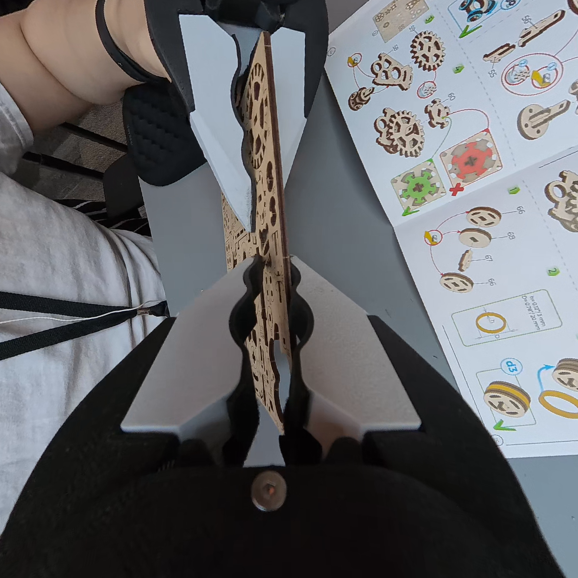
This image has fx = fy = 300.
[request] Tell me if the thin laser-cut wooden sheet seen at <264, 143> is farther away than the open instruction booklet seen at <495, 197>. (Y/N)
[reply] N
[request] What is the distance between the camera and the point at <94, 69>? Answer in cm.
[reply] 27.1 cm
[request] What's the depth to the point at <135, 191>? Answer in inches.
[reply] 19.8 in
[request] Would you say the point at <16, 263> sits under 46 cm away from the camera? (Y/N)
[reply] Y
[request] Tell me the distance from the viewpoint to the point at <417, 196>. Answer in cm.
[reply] 19.1 cm
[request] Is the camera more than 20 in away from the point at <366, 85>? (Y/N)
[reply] N
